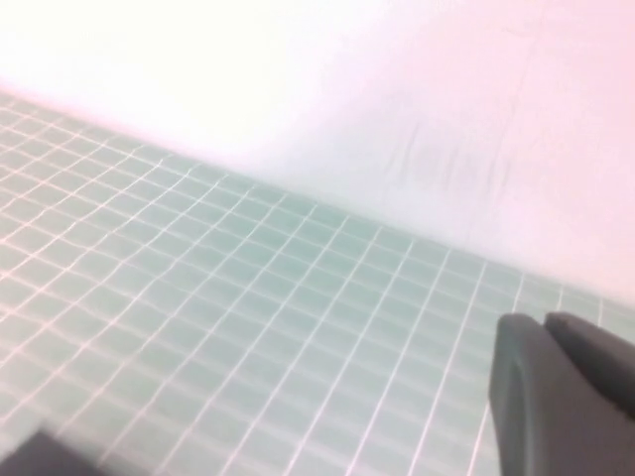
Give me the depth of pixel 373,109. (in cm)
68.8 centimetres
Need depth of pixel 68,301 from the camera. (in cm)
60.1 centimetres
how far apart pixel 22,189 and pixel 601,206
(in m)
0.675 metres
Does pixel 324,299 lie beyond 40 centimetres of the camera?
yes
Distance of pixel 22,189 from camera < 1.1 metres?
yes
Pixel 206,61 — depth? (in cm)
74.3 centimetres
